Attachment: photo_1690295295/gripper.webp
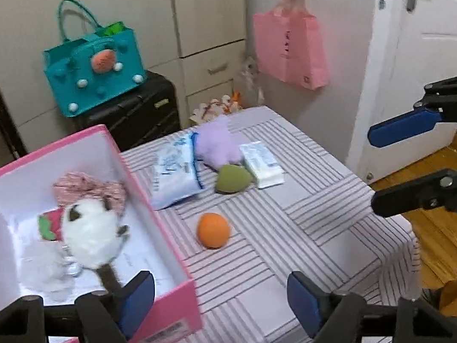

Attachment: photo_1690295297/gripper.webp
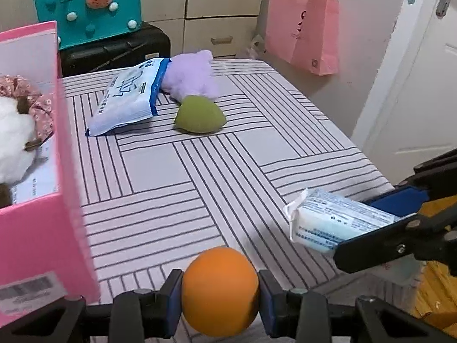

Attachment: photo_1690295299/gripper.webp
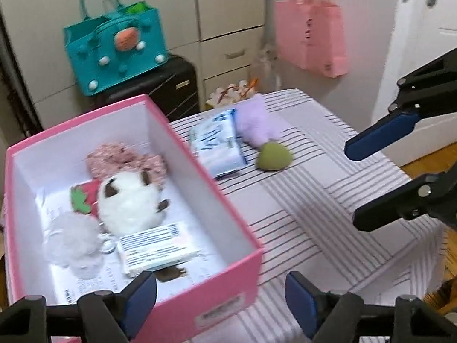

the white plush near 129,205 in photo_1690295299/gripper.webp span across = 8 centimetres.
